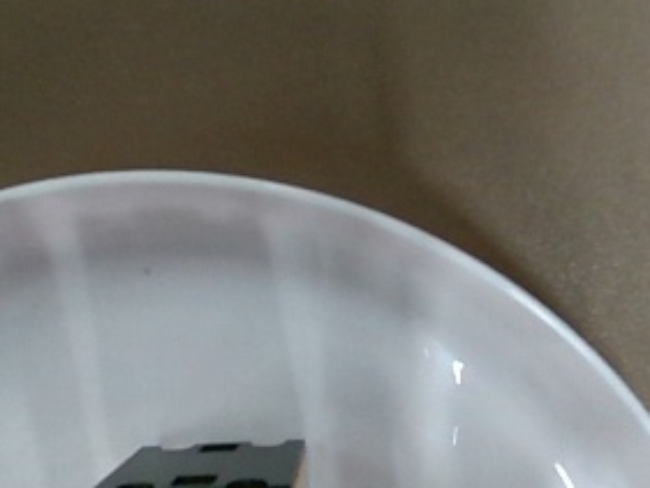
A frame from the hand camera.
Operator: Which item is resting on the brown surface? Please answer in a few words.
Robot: A white round dish
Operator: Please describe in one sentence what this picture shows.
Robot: The picture shows part of a glossy white round dish on a brown surface, with a dark grey notched object partly visible at the bottom edge.
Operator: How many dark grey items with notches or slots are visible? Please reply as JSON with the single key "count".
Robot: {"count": 1}
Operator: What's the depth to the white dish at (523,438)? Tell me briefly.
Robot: I'd say 5.8 inches.
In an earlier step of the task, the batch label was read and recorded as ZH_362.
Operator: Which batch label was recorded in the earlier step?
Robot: The recorded batch label was ZH_362.
